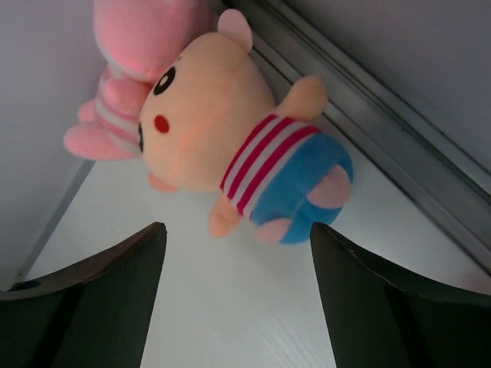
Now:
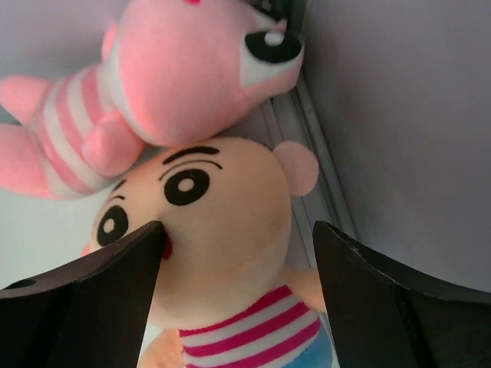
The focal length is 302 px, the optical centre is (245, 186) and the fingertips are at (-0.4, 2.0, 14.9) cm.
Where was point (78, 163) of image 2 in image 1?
[120, 120]
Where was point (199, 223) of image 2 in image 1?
[175, 97]
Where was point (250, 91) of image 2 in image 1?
[175, 2]
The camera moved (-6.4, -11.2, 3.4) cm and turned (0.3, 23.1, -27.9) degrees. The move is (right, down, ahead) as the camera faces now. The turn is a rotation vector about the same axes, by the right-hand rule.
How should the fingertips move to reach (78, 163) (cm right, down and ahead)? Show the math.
In image 1: (120, 120)
Lens distortion: small
With the camera's turn undone = (120, 120) rotated by (-0.3, -23.1, 27.9) degrees = (10, 5)
Parallax in y = 5 - 163 = -158 px
Pixels from centre = 5 - 186 = -181 px
Depth = (focal length × move down - pixels from centre × move ahead) / parallax = (302 × (-11.2) - (-181) × 3.4) / (-158) = (-3382.4 - (-615.4)) / (-158) = -2767 / (-158) = 17.5 cm
Right of the camera = (x - centre x) × depth / focal length = (78 - 245) × 17.5 / 302 = -9.7 cm
Down from the camera = (y - centre y) × depth / focal length = (163 - 186) × 17.5 / 302 = -1.3 cm
Offset = (right, down, depth) - fingertips = (-9.7, -1.3, 17.5) - (-0.4, 2.0, 14.9) = (-9.3, -3.3, 2.6) cm
Would closing now pinch that exact spot? no
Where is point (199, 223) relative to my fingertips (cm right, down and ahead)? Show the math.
In image 1: (175, 97)
Lens distortion: small
With the camera's turn undone = (175, 97) rotated by (-0.3, -23.1, 27.9) degrees = (94, 26)
Parallax in y = 26 - 223 = -197 px
Pixels from centre = 26 - 186 = -160 px
Depth = (focal length × move down - pixels from centre × move ahead) / parallax = (302 × (-11.2) - (-160) × 3.4) / (-197) = (-3382.4 - (-544)) / (-197) = -2838.4 / (-197) = 14.4 cm
Right of the camera = (x - centre x) × depth / focal length = (199 - 245) × 14.4 / 302 = -2.2 cm
Down from the camera = (y - centre y) × depth / focal length = (223 - 186) × 14.4 / 302 = 1.8 cm
Offset = (right, down, depth) - fingertips = (-2.2, 1.8, 14.4) - (-0.4, 2.0, 14.9) = (-1.8, -0.2, -0.5) cm
Would closing now pinch that exact spot? yes
